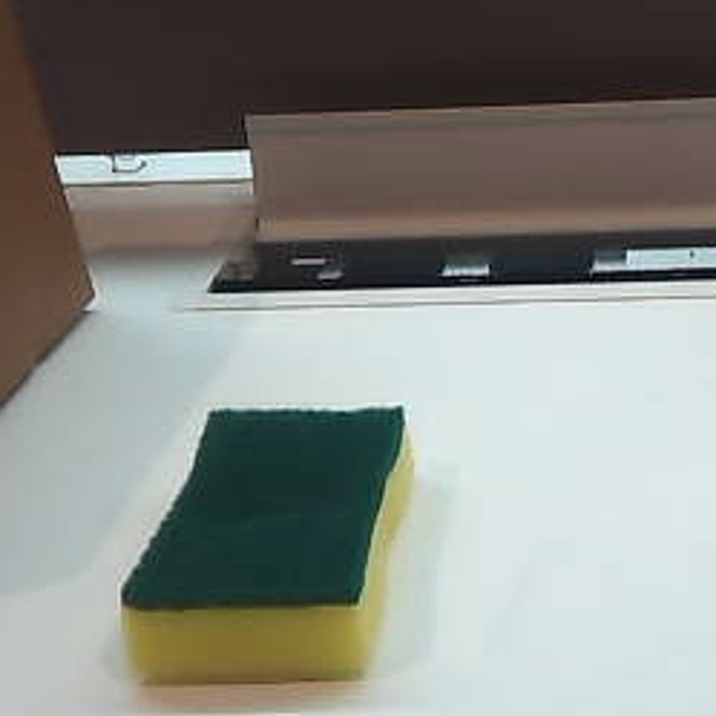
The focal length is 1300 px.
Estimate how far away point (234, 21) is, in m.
0.684
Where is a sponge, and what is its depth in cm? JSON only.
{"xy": [257, 582], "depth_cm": 37.6}
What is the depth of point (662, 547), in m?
0.426
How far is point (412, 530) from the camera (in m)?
0.442
